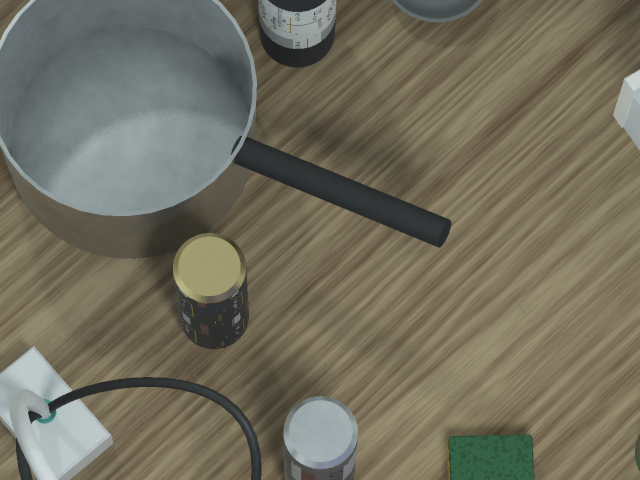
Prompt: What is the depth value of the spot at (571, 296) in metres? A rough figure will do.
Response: Approx. 2.1 m.

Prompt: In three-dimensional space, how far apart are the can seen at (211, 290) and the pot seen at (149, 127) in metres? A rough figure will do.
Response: Approx. 0.2 m.

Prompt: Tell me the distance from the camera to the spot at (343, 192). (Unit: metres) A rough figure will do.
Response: Approx. 2.0 m.

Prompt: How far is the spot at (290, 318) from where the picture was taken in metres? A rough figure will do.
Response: Approx. 2.1 m.

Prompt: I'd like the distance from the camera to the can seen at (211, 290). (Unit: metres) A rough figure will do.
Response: Approx. 2.0 m.

